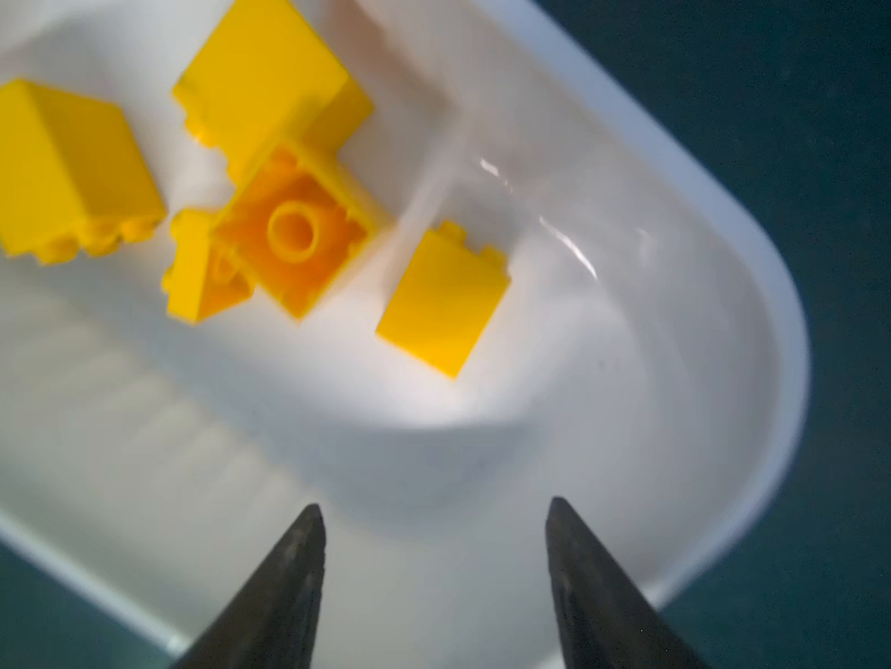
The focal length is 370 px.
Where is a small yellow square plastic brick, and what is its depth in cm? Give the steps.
Pixel: (452, 286)
Edges: (413, 355), (471, 251)
Apparent size = sqrt((471 - 413)^2 + (355 - 251)^2) = 119 px
True size ≈ 3.6 cm
Depth = focal length * true size / apparent size = 370 * 3.6 / 119 = 11.2 cm
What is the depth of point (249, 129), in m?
0.099
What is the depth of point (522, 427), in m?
0.143
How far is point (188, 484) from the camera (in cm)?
12.5
